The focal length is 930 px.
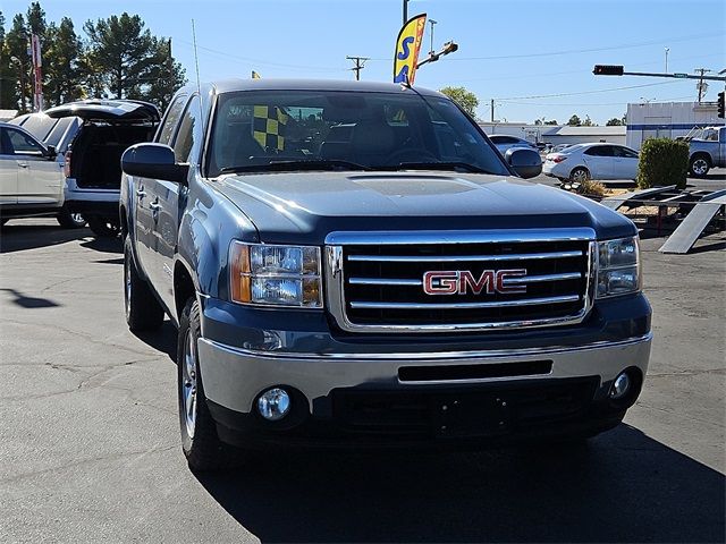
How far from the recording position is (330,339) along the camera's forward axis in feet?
11.6

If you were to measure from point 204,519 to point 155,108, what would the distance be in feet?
36.8

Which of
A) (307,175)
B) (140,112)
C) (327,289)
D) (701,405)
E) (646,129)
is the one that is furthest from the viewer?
(646,129)

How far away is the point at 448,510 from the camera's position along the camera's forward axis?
391 cm

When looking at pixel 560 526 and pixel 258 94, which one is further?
pixel 258 94

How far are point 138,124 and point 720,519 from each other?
1200cm

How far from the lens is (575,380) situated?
148 inches

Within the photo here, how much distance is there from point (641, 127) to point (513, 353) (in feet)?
153

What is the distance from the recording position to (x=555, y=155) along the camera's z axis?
29938mm

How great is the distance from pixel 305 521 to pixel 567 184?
22657 mm

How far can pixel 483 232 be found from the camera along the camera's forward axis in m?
3.66

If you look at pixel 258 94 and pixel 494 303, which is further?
pixel 258 94

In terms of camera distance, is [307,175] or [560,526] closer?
[560,526]

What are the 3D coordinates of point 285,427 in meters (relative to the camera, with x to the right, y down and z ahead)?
(-0.31, 0.61, 3.65)

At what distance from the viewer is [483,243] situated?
3.65 metres

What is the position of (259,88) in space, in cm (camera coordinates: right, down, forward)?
(-59, -105, 530)

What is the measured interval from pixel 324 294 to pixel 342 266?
4.9 inches

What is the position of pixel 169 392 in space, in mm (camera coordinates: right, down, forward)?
(-1196, 747, 5730)

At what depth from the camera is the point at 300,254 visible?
11.9 feet

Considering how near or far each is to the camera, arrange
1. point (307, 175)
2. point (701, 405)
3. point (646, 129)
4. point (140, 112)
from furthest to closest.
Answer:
point (646, 129)
point (140, 112)
point (701, 405)
point (307, 175)

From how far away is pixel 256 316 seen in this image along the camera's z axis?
3.62m

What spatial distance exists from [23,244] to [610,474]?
1190cm

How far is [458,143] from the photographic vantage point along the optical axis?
5.39 meters
